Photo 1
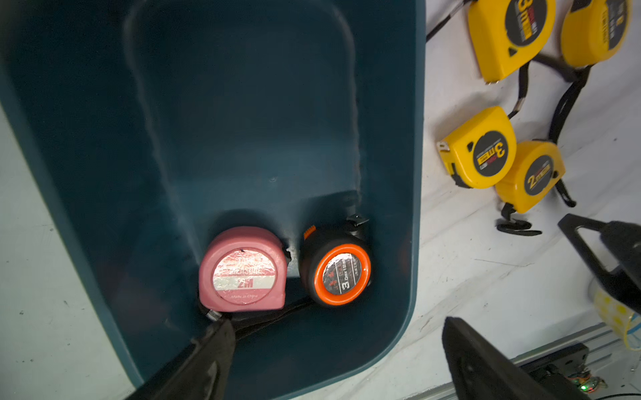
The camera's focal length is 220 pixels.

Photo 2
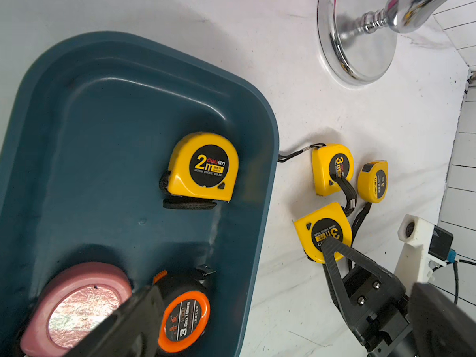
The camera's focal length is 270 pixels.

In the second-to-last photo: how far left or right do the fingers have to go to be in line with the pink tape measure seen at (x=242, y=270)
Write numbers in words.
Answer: six centimetres left
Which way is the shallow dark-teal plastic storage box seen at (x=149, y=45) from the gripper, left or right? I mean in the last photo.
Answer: left
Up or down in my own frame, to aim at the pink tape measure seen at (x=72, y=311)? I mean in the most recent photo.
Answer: down
